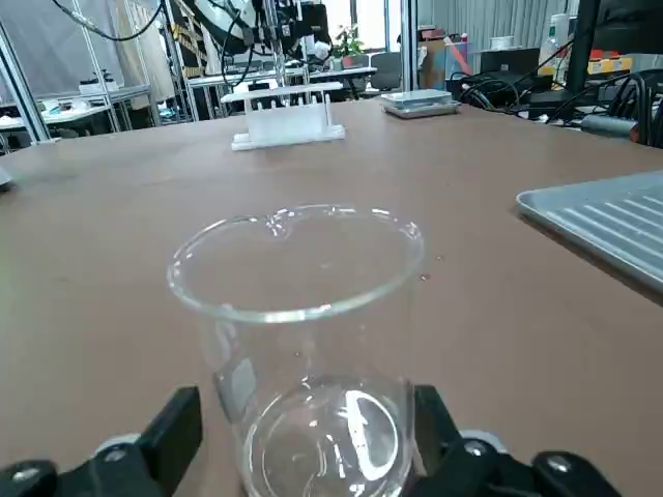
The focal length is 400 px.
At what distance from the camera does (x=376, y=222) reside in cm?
38.4

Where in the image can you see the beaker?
(300, 311)

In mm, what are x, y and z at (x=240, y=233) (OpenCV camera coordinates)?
(-48, -9, 209)

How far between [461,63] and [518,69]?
168 mm

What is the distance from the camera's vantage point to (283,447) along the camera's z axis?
13.1cm

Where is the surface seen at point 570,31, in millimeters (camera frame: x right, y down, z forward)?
(688, -634, 1153)

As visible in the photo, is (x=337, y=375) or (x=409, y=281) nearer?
(x=337, y=375)

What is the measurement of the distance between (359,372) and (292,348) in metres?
0.026

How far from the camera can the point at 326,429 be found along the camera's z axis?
126 mm

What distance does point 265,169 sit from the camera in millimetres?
629

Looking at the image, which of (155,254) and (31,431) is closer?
(31,431)

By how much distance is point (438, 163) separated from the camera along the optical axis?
561 millimetres

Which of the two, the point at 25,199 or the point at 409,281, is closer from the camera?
the point at 409,281

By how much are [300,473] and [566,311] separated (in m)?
0.190

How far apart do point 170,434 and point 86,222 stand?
1.489 feet

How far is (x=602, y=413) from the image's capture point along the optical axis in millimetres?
172

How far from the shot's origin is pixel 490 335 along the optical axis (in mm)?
225

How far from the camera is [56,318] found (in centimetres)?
28.8
